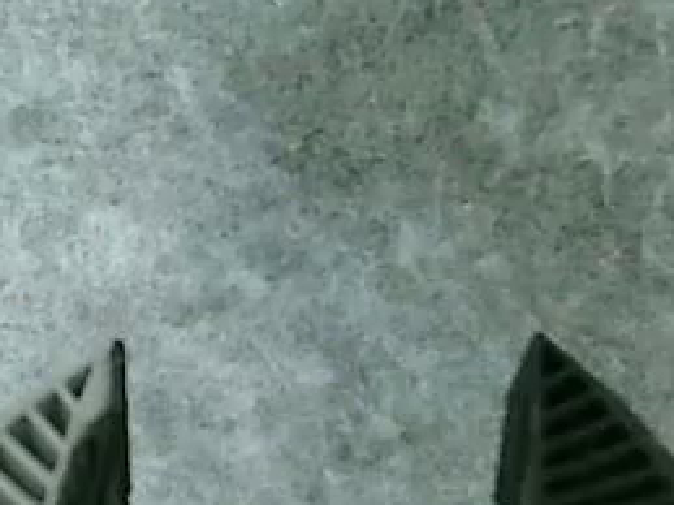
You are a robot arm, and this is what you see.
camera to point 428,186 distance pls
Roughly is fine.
around 18 cm

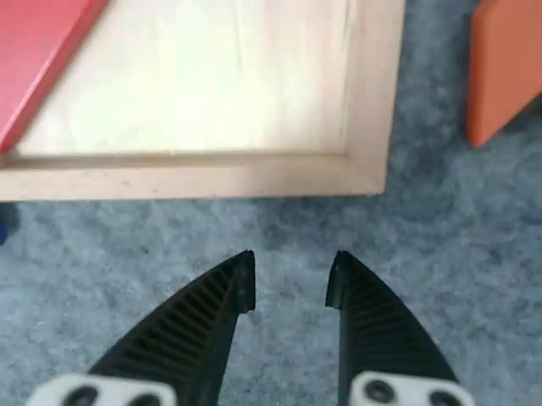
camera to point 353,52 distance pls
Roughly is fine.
around 11 cm

